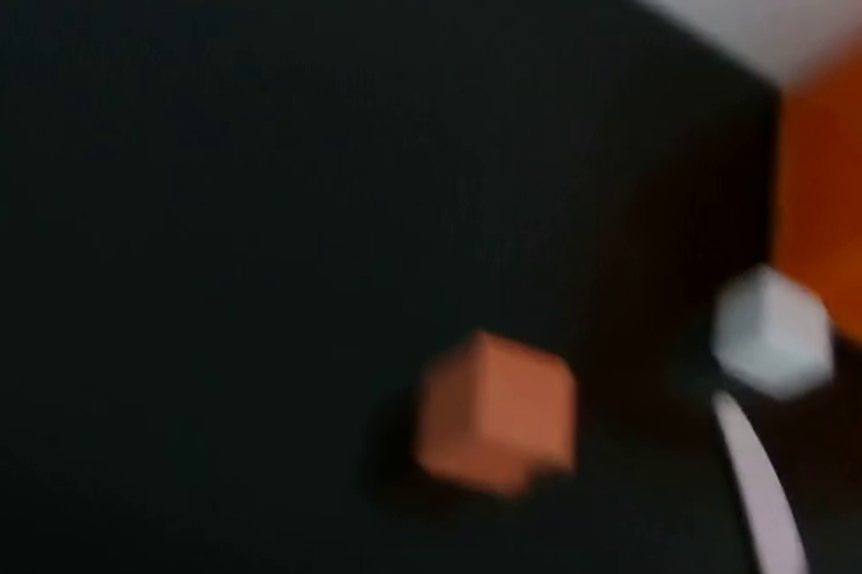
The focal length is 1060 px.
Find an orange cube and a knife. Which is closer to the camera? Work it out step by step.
Orange cube: at (499, 397), depth ≈ 36.1 cm
Knife: at (780, 552), depth ≈ 44.3 cm
Depths: 36.1 < 44.3
Closer: orange cube
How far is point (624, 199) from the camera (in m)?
0.488
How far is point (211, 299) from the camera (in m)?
0.370
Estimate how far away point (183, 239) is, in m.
0.375
